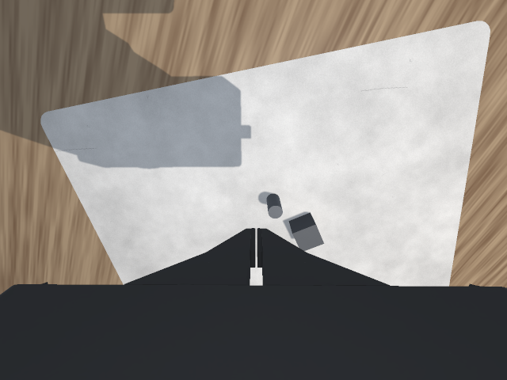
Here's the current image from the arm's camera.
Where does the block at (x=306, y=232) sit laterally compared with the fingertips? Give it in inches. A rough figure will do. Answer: right by 2 inches
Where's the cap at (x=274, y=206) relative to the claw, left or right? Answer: right
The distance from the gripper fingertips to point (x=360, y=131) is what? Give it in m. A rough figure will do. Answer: approx. 0.17 meters
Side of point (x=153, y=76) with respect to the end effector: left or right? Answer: left
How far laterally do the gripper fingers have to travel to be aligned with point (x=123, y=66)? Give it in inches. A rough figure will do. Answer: left by 5 inches
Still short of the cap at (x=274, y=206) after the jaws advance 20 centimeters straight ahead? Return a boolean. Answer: false
